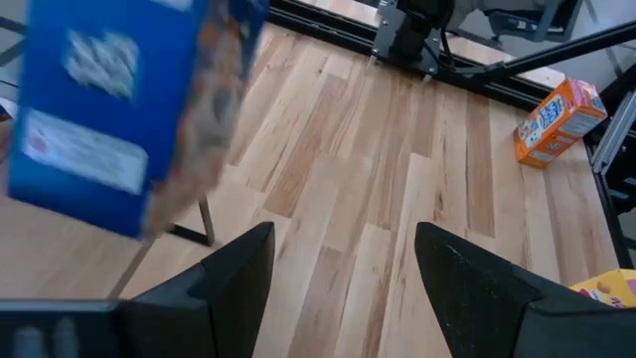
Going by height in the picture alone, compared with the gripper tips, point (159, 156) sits higher.
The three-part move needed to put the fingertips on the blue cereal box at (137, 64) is 0.057 metres to the left, 0.056 metres up and 0.010 metres back.
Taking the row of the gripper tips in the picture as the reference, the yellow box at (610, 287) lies below it.
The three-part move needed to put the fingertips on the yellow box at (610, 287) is 0.259 metres to the right, 0.138 metres down and 0.149 metres forward.
